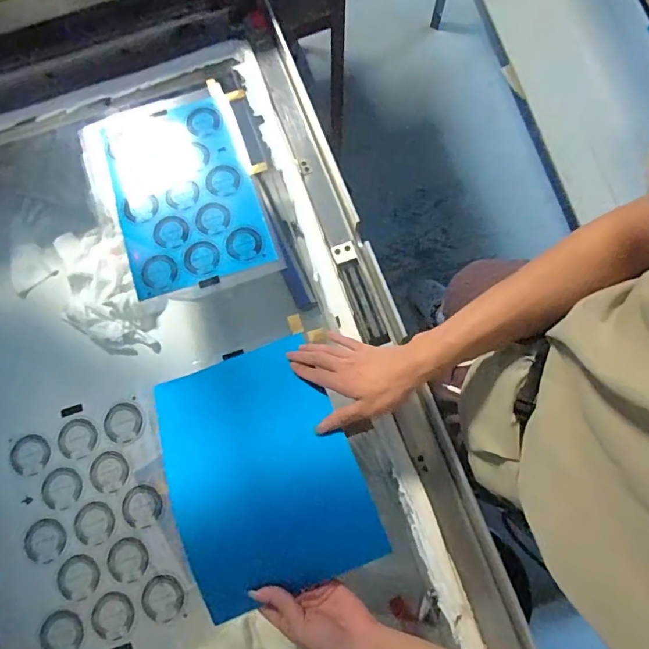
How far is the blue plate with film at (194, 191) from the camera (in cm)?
70.9
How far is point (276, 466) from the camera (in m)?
0.567
